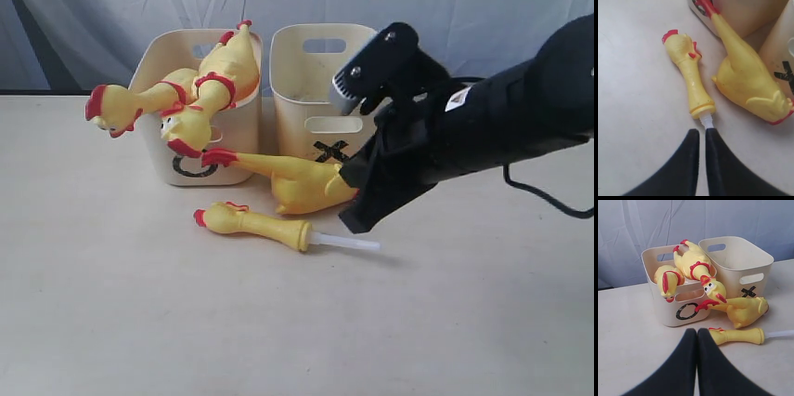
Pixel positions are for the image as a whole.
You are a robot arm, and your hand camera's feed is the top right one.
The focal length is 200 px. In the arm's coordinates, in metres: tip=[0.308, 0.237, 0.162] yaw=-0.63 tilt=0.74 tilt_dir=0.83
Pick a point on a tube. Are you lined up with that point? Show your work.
Tube: pixel (706, 121)
Going straight down, the gripper lands at: (687, 158)
Offset right in the picture ≈ 0.024 m
Offset up in the picture ≈ 0.050 m
Picture right, in the arm's axes = (cos(yaw), sin(yaw)) = (cos(-0.63), sin(-0.63)) = (0.808, -0.589)
Picture up, in the arm's axes = (-sin(yaw), cos(yaw)) = (0.589, 0.808)
Move = offset right · picture right + offset up · picture up = 0.024 · (0.808, -0.589) + 0.050 · (0.589, 0.808) = (0.049, 0.026) m
New position = tip + move = (0.308, 0.237) + (0.049, 0.026) = (0.357, 0.263) m
Length of the move = √(0.049² + 0.026²) = 0.055 m
Lined up (within 0.02 m)? 0.055 ≥ 0.02, so no
